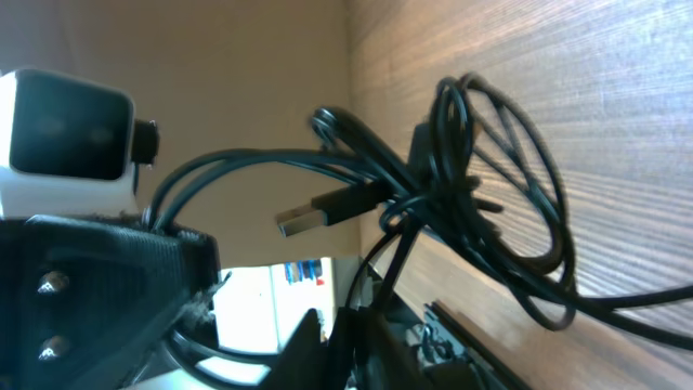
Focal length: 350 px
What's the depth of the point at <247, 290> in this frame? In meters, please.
2.382 meters
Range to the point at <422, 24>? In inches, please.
19.5 inches
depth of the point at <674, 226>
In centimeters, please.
22.0 centimeters
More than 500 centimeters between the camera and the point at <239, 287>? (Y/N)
N
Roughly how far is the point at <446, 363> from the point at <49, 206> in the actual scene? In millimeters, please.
408 millimeters
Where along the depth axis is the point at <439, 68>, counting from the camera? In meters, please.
0.466 meters
